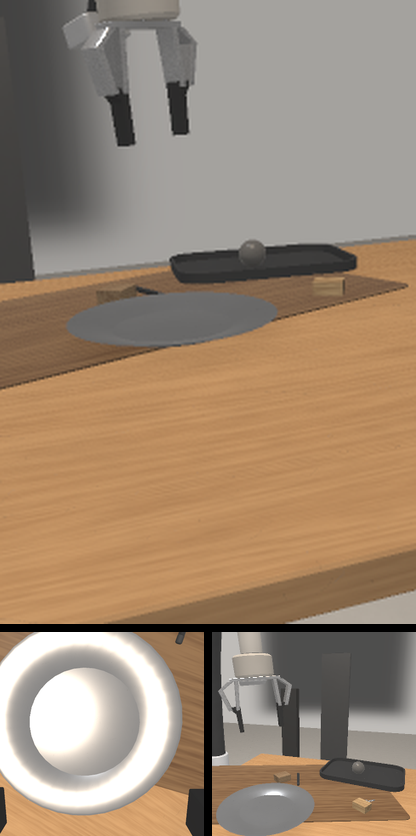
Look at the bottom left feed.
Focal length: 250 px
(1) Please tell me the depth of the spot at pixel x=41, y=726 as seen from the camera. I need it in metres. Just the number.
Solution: 0.300
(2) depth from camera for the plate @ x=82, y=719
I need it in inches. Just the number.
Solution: 11.9
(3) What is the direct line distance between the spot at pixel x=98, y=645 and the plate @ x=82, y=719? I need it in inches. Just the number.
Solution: 3.4
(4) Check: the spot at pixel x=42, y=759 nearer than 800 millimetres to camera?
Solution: yes
